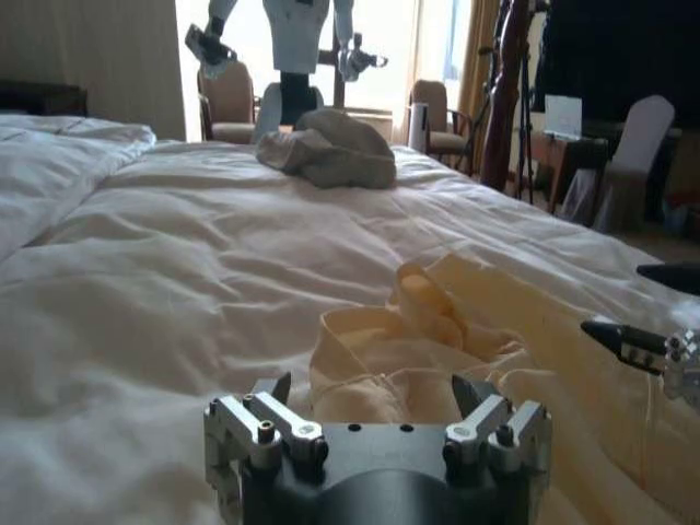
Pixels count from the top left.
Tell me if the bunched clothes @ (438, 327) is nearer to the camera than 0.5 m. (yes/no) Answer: yes
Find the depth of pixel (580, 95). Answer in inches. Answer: Pixel (580, 95) sits 146.3 in from the camera.
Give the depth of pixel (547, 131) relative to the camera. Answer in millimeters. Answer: Pixel (547, 131) lies at roughly 3180 mm from the camera.
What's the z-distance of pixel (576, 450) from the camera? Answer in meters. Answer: The distance between the lens and pixel (576, 450) is 0.265 m.
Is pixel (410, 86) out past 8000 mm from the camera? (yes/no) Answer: no
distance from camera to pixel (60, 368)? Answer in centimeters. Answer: Pixel (60, 368) has a depth from the camera of 32.6 cm.
